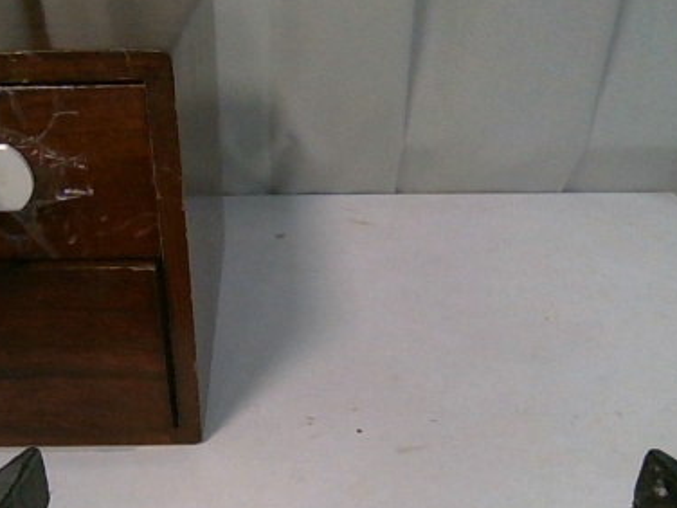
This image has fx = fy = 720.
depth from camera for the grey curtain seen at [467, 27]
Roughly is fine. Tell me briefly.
Close to 628 mm.

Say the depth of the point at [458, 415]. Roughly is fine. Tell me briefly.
428 mm.

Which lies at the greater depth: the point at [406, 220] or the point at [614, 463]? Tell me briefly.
That would be the point at [406, 220].

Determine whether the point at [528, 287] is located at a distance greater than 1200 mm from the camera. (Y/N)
N.

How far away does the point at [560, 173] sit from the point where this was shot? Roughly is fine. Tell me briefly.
707 mm or so.

